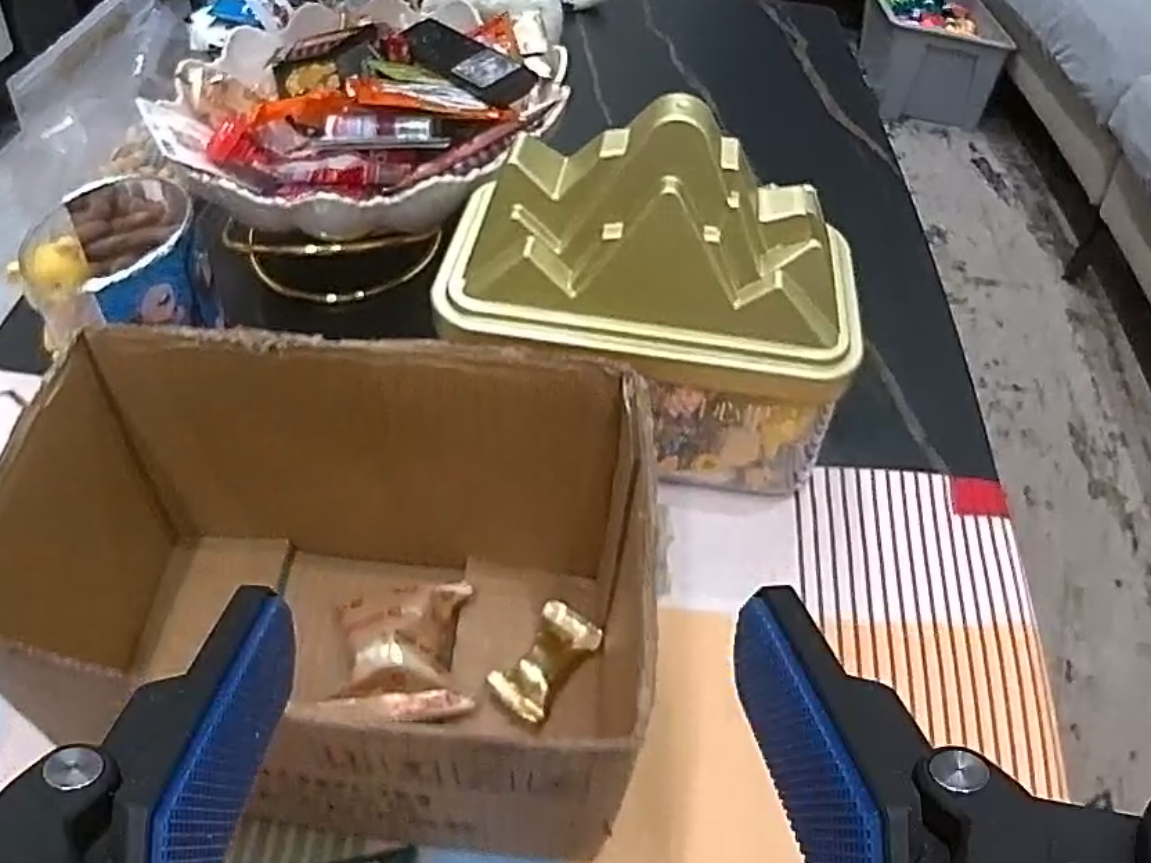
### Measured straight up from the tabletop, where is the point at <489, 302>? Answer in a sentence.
The point at <489, 302> is 0.107 metres above the tabletop.

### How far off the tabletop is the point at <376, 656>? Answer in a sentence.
Measured up from the tabletop, the point at <376, 656> is at 0.045 metres.

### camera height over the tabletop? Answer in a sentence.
The lens's height over the tabletop is 0.372 metres.

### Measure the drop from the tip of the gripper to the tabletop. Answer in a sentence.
The tool tip's height over the tabletop is 0.254 metres.

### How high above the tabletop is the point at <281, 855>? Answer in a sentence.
The point at <281, 855> is 0.000 metres above the tabletop.

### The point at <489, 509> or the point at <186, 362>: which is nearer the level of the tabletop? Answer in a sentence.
The one that's lower is the point at <489, 509>.

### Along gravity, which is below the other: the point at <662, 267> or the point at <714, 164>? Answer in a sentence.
The one that's lower is the point at <662, 267>.

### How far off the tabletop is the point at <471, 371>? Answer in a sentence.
Relative to the tabletop, the height of the point at <471, 371> is 0.143 metres.

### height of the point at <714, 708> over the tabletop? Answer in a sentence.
The point at <714, 708> is 0.000 metres above the tabletop.

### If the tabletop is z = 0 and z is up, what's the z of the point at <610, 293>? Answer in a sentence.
The point at <610, 293> is 0.118 metres above the tabletop.

